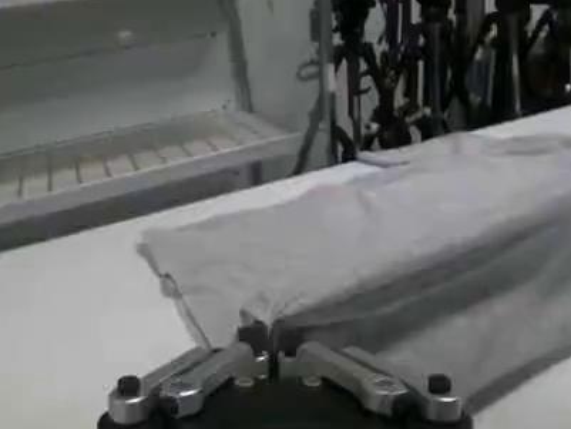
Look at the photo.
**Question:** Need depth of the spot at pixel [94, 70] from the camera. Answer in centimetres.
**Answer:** Around 114.9 centimetres.

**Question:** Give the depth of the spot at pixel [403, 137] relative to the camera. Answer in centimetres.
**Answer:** Around 135.9 centimetres.

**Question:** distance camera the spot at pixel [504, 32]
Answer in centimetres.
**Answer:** Around 143.2 centimetres.

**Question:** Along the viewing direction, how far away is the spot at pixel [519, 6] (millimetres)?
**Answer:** Around 1403 millimetres.

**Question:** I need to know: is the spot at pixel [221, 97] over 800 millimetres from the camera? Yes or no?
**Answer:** Yes.

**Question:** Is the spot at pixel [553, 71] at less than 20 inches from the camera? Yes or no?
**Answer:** No.

